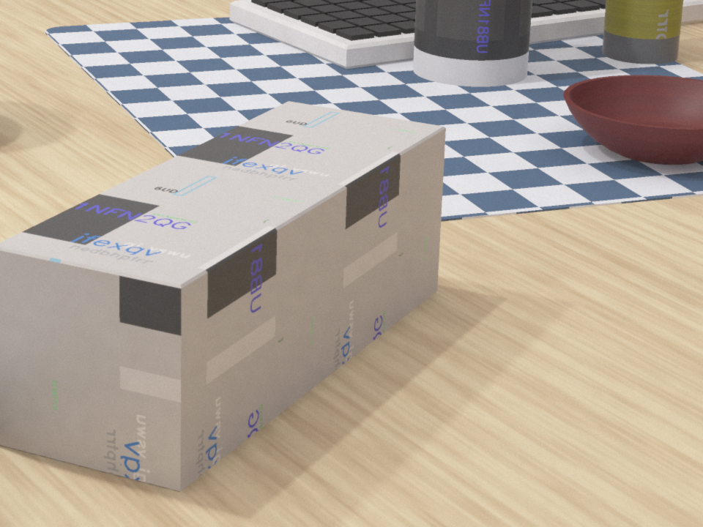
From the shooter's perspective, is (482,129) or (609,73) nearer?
(482,129)

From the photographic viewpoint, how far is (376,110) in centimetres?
103.4

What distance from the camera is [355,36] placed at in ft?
3.68

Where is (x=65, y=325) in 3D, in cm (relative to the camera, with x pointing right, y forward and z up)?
(-9.0, 61.2, -1.9)

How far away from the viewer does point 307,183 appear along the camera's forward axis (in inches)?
27.07

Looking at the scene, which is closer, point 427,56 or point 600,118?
point 600,118

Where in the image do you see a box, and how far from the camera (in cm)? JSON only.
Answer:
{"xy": [214, 290], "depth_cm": 60.9}

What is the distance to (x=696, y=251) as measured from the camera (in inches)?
33.23

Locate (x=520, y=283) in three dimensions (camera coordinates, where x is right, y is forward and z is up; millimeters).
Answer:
(69, 799, -8)

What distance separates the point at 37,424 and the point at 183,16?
635 millimetres

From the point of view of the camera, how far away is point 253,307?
63.5cm

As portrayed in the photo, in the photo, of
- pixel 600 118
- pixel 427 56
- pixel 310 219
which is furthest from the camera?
pixel 427 56

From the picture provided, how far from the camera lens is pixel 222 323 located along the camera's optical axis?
61.7cm

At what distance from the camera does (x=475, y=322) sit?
0.76 metres

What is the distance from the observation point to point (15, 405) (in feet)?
2.07

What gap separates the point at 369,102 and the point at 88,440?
1.509 feet

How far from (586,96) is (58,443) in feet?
1.49

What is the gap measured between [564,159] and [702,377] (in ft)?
0.87
